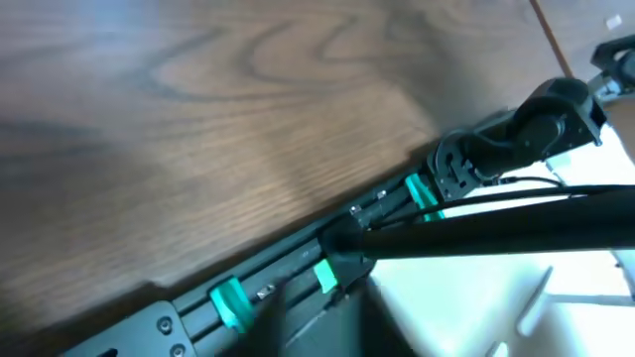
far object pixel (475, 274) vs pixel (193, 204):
pixel (475, 274)
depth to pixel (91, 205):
228 mm
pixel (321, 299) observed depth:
289 mm
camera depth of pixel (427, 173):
388 mm
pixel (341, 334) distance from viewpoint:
297 mm
